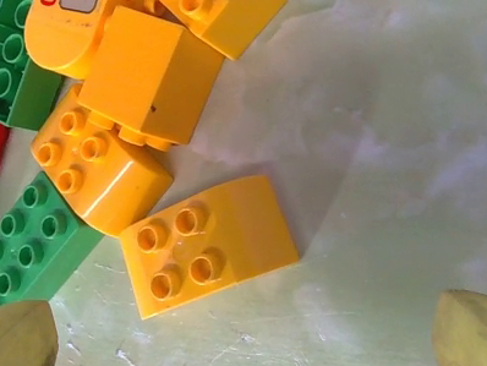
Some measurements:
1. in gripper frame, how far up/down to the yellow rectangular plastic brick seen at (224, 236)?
down by 2.2 cm
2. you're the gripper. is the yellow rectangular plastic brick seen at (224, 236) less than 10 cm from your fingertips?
yes
